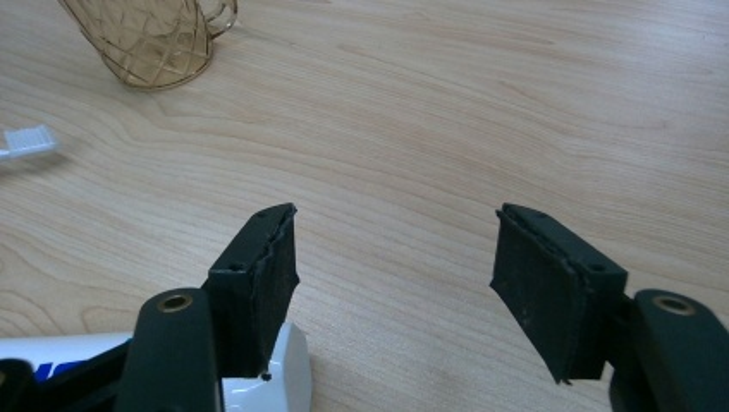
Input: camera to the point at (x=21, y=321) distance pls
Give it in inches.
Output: 6.4
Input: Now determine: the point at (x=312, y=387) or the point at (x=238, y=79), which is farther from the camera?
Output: point at (x=238, y=79)
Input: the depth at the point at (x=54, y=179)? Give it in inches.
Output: 8.3
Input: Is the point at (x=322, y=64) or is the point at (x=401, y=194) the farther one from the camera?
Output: point at (x=322, y=64)
